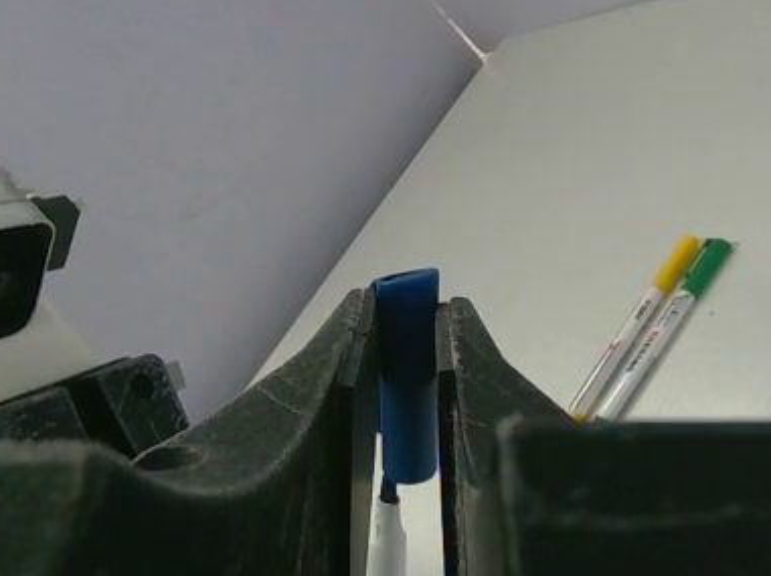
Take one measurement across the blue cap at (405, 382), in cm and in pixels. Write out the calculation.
Real size ≈ 4.0 cm
Edges: (405, 273), (405, 482)
Size in the image = 482 - 273 = 209 px
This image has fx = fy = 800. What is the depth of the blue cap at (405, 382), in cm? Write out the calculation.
Distance from the camera = focal length · real size / size in the image = 800 · 4.0 / 209 = 15.3 cm
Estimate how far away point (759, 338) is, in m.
0.426
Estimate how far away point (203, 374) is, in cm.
82.8
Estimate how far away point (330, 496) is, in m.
0.081
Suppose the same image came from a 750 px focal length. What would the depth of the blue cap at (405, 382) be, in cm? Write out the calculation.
Distance from the camera = focal length · real size / size in the image = 750 · 4.0 / 209 = 14.4 cm
